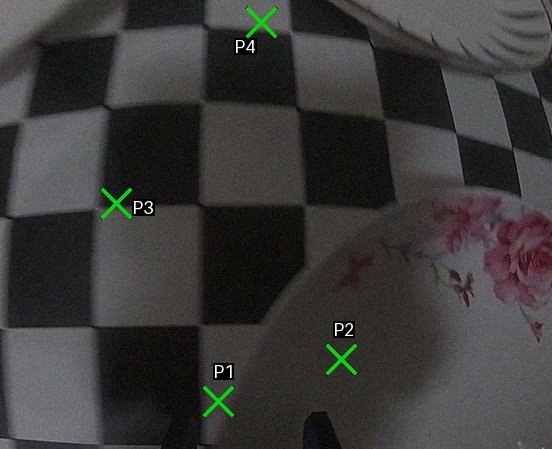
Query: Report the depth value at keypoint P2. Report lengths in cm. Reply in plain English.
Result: Keypoint P2 sits about 13.3 cm away.
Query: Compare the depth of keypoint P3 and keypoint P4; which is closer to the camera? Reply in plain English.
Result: Keypoint P3 is the nearer one.
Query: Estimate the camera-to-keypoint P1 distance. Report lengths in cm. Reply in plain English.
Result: Close to 14.2 cm.
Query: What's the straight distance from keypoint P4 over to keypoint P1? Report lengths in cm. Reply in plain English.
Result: Roughly 18.2 cm in a straight line.
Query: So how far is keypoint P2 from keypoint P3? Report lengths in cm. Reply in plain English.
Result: About 10.7 cm.
